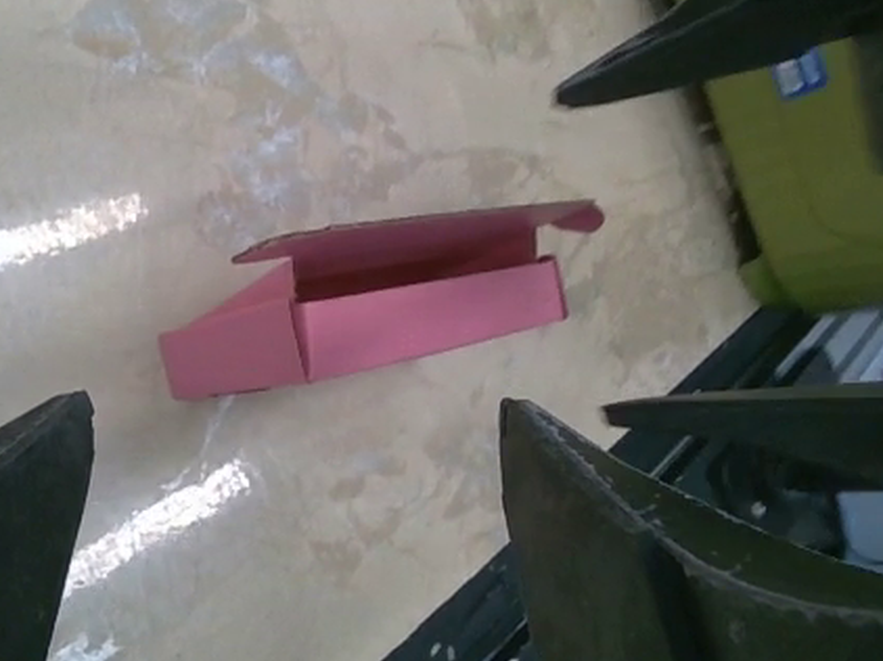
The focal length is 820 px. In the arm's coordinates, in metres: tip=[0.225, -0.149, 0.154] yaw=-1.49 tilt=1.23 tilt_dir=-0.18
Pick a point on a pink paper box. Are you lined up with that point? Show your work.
Pink paper box: at (396, 291)
Going straight down, the gripper lands at: (41, 463)
Gap right in the image ≈ 0.079 m
Gap up in the image ≈ 0.051 m
Image right, in the arm's axes = (cos(yaw), sin(yaw)) = (cos(-1.49), sin(-1.49)) = (0.081, -0.997)
Image up, in the arm's axes = (-sin(yaw), cos(yaw)) = (0.997, 0.081)
Move = gap right * image right + gap up * image up = 0.079 * (0.081, -0.997) + 0.051 * (0.997, 0.081) = (0.057, -0.075) m
New position = tip + move = (0.225, -0.149) + (0.057, -0.075) = (0.282, -0.224) m
Distance to move = sqrt(0.057^2 + (-0.075)^2) = 0.094 m
Lined up (within 0.02 m)? 0.094 >= 0.02, so no
